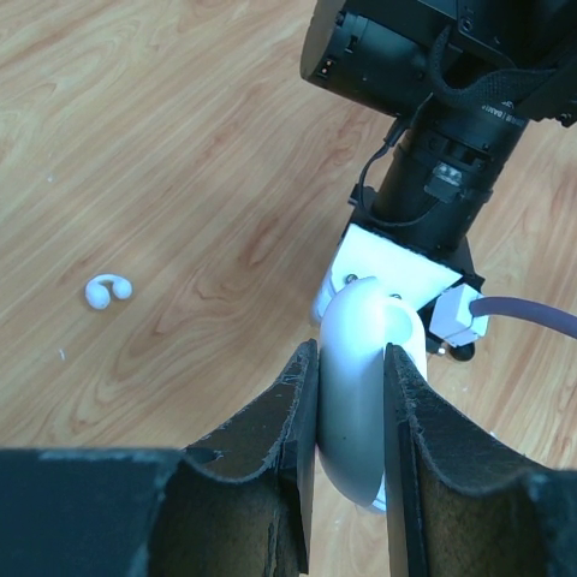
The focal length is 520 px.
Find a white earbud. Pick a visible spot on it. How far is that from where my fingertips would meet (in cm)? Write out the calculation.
Where the fingertips would meet: pixel (353, 354), depth ≈ 14.9 cm
White earbud: pixel (99, 299), depth ≈ 33.7 cm
Ahead = object depth − fingertip depth = 33.7 − 14.9 = 18.8 cm
Right of the fingertips ≈ -16.7 cm
Down from the fingertips ≈ -1.3 cm
Total distance = √(ahead² + right² + down²) = √(18.8² + (-16.7)² + (-1.3)²) = 25.2 cm
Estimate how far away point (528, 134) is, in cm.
56.2
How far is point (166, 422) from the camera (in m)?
0.335
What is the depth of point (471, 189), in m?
0.272
